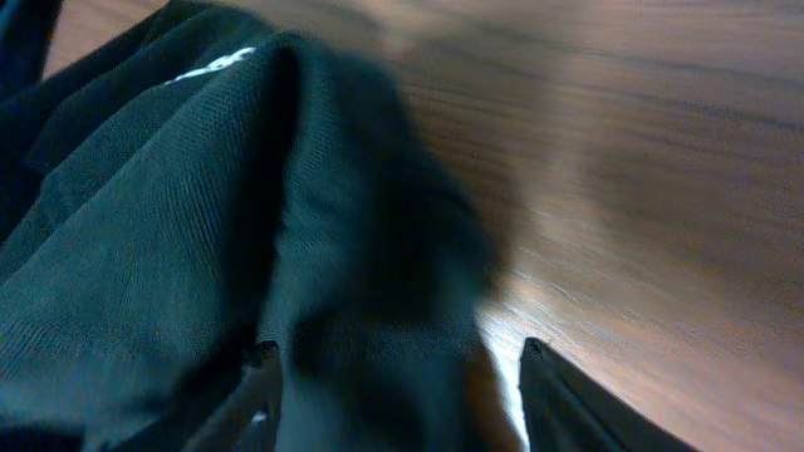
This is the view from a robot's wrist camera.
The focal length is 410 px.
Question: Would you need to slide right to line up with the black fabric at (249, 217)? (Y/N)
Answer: N

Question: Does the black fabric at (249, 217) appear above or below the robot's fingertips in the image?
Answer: above

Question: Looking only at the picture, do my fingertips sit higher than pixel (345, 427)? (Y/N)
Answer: Y

